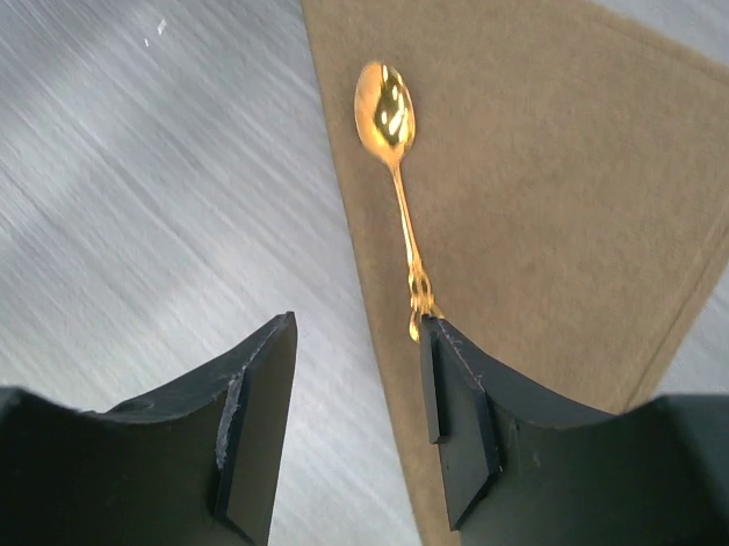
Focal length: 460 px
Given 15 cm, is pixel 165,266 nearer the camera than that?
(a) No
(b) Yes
(a) No

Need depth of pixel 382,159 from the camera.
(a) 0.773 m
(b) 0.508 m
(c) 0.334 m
(c) 0.334 m

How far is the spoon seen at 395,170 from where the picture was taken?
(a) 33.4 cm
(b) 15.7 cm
(a) 33.4 cm

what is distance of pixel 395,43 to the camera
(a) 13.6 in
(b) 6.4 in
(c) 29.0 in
(a) 13.6 in

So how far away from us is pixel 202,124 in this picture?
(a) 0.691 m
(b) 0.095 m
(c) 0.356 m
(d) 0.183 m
(c) 0.356 m

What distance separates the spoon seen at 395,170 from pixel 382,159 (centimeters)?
1.3 cm

